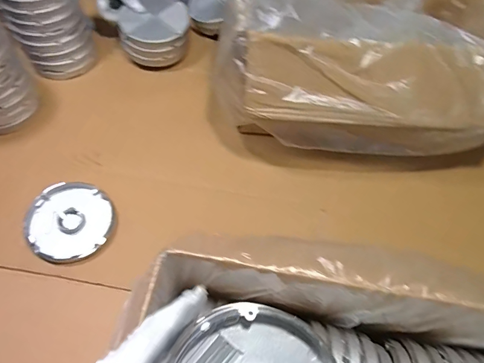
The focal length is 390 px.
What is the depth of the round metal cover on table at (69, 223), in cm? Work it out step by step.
Endpoints: (23, 223), (116, 223)
True size ≈ 14.9 cm
Apparent size = 116 - 23 = 93 px
Depth = focal length × true size / apparent size = 390 × 14.9 / 93 = 62.5 cm
